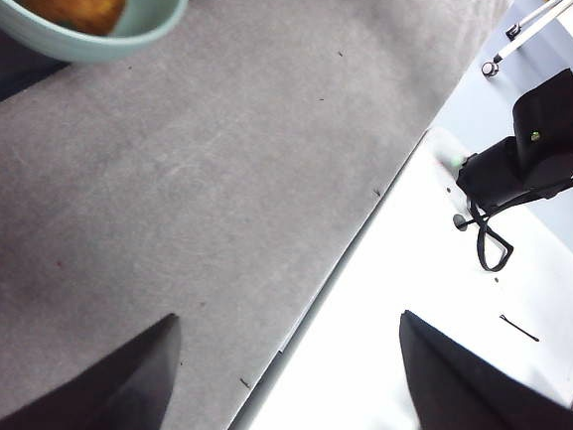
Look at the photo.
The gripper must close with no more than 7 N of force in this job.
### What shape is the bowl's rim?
The visible part of the rim is curved, as if round.

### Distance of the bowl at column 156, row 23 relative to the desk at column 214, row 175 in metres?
0.114

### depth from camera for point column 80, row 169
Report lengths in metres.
0.305

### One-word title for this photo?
Workspace

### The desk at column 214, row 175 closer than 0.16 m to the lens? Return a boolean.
False

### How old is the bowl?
The photo can't show how old the bowl is.

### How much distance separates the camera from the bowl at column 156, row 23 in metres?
0.289

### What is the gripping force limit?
7 N

